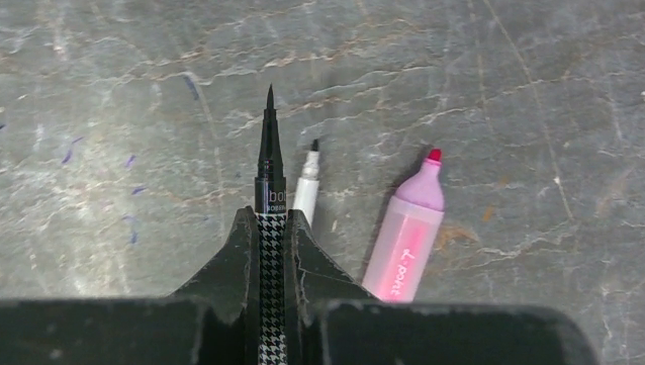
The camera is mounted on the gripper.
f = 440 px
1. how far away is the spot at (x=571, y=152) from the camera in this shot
20.8 centimeters
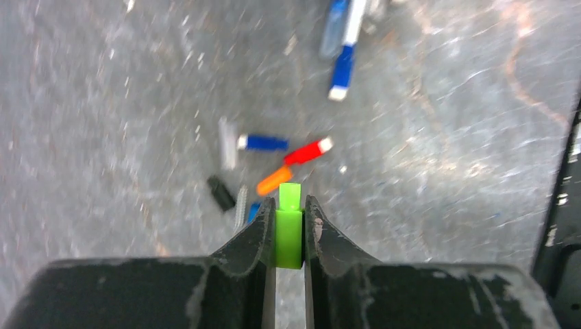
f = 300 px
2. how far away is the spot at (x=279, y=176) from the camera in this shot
25.4 centimeters
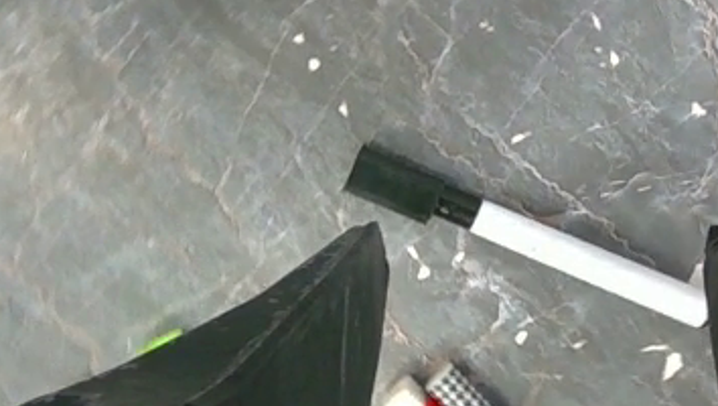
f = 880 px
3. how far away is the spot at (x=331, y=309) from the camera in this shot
11.7 centimeters
